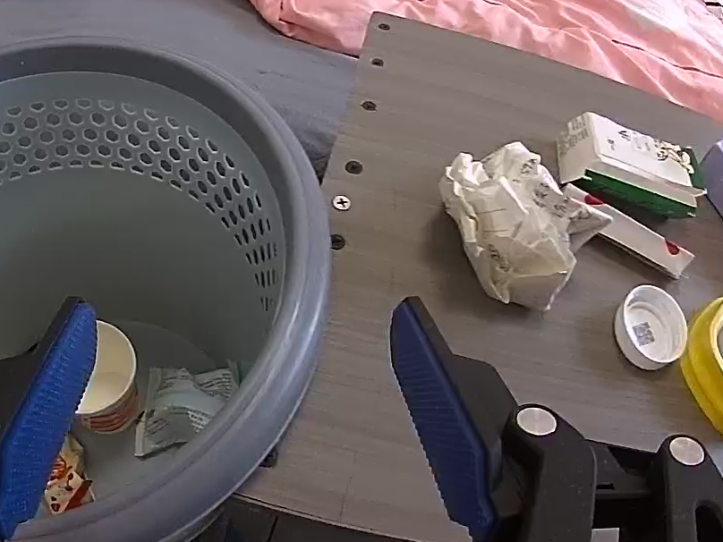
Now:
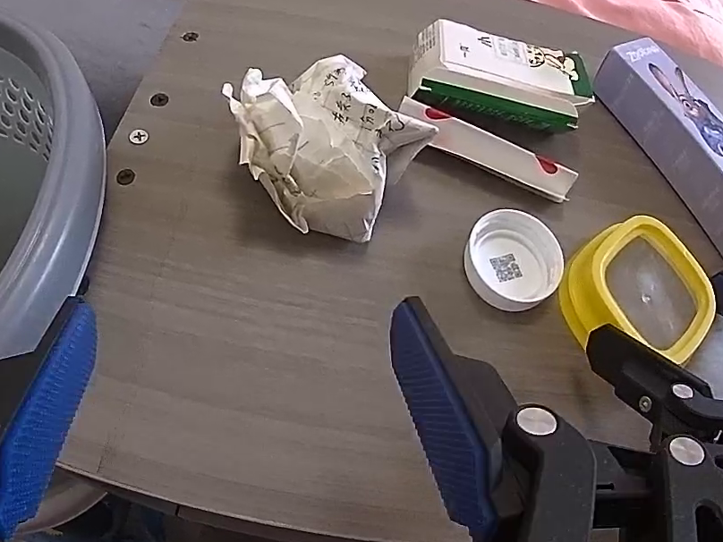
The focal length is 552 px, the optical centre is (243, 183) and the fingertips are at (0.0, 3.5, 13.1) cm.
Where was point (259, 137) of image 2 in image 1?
[478, 218]
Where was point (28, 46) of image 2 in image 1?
[231, 101]
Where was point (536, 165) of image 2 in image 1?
[664, 247]
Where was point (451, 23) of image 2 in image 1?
[597, 116]
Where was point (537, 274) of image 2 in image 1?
[665, 340]
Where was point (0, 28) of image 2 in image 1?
[190, 75]
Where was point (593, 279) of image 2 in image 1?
[709, 345]
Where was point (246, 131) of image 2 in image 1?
[467, 212]
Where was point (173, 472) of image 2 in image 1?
[400, 516]
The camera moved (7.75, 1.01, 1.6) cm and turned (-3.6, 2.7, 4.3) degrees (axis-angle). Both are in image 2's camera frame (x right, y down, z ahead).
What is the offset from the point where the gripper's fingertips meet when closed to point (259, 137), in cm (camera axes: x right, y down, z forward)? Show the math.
Match in image 1: (478, 218)
Lens distortion: too large to triangulate
Estimated depth: about 19.2 cm
Right of the camera = (x - centre x) * depth / focal length = (259 - 243) * 19.2 / 552 = 0.6 cm
Down from the camera = (y - centre y) * depth / focal length = (137 - 183) * 19.2 / 552 = -1.6 cm
Offset = (right, down, depth) - fingertips = (0.6, -1.6, 19.2) - (0.0, 3.5, 13.1) = (0.6, -5.1, 6.1) cm
Between the fingers? no
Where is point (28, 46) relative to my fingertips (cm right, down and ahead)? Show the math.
Match in image 1: (231, 101)
Lens distortion: too large to triangulate
Estimated depth: about 23.1 cm
Right of the camera: about -9.7 cm
Down from the camera: about -6.2 cm
Offset = (right, down, depth) - fingertips = (-9.7, -6.2, 23.1) - (0.0, 3.5, 13.1) = (-9.7, -9.7, 10.0) cm
Between the fingers? no
